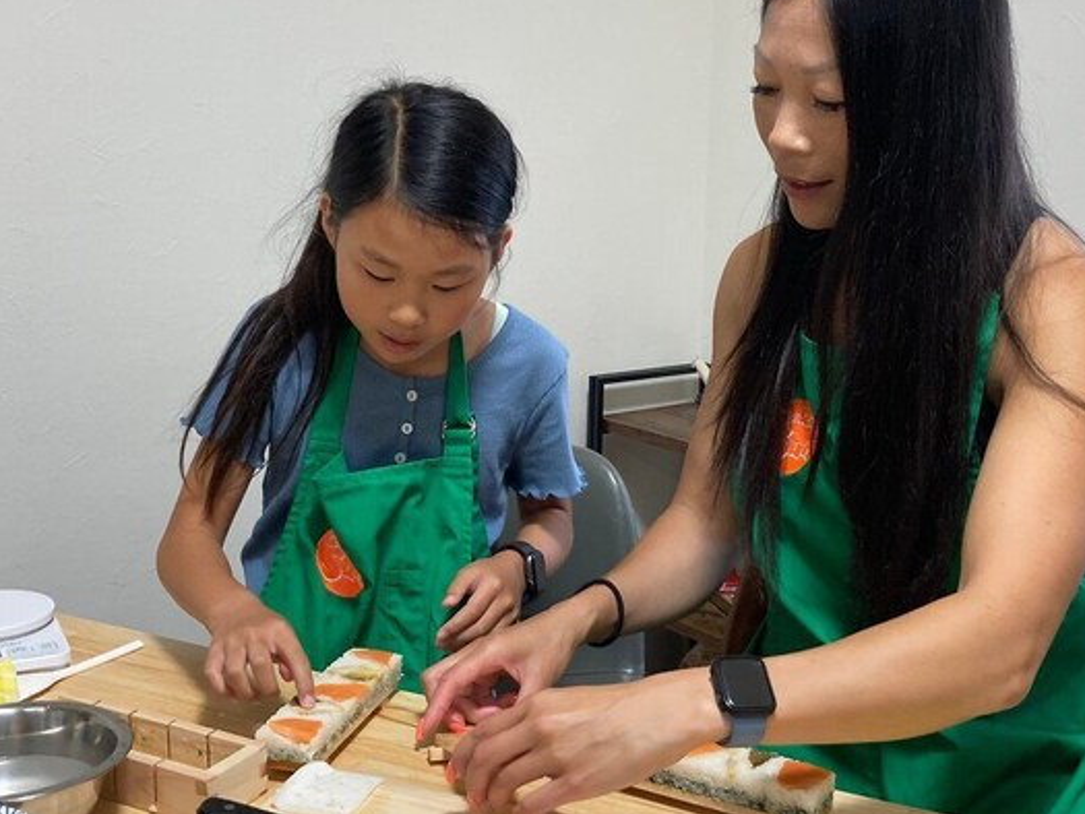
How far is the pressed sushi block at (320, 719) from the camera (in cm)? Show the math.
Endpoints: (269, 765), (391, 652)
Physical span ~ 15.4 cm
Span in the image = sqrt((391 - 269)**2 + (765 - 652)**2) = 166 px
Focal length ~ 1280 px
Depth = focal length * physical span / span in the image = 1280 * 15.4 / 166 = 118.7 cm
